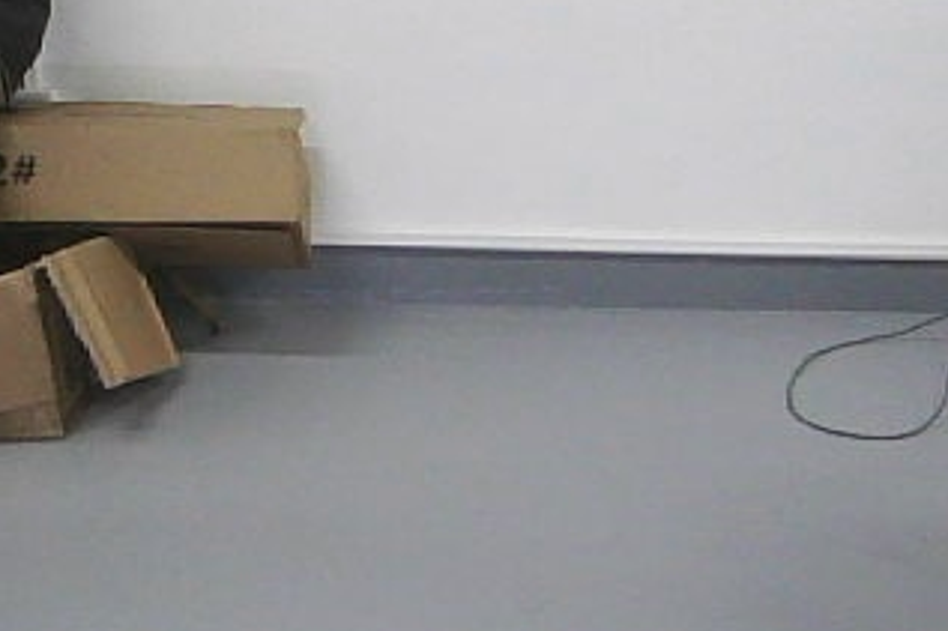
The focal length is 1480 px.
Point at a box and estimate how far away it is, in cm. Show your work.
Position in the image: (189, 183)
Endpoints: (143, 106), (143, 261)
Apparent size = 261 - 106 = 155 px
Real size: about 24.5 cm
Distance from the camera = focal length * real size / apparent size = 1480 * 24.5 / 155 = 233.9 cm
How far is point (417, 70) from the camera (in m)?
2.411
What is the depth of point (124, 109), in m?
2.349
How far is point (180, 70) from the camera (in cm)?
242.1
